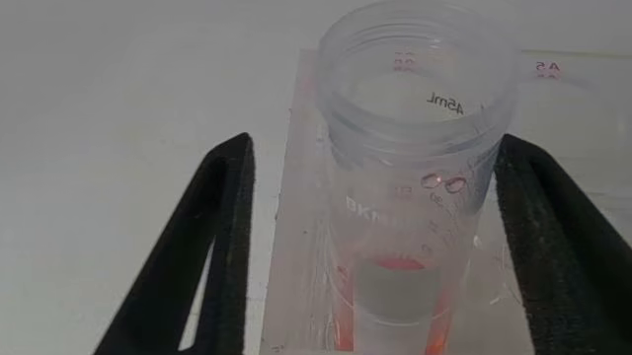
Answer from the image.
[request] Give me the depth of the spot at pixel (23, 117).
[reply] ~9.7 in
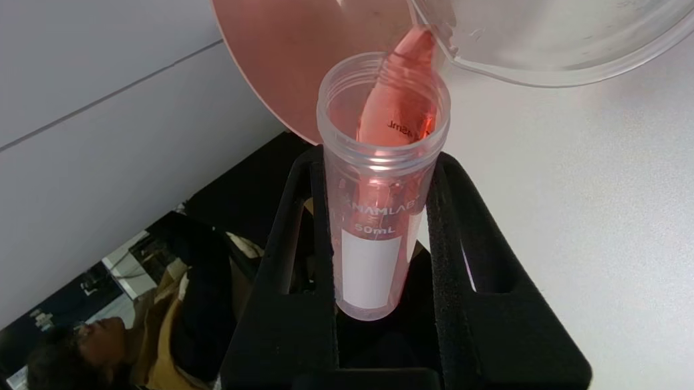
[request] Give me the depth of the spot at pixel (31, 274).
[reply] ~19.3 in
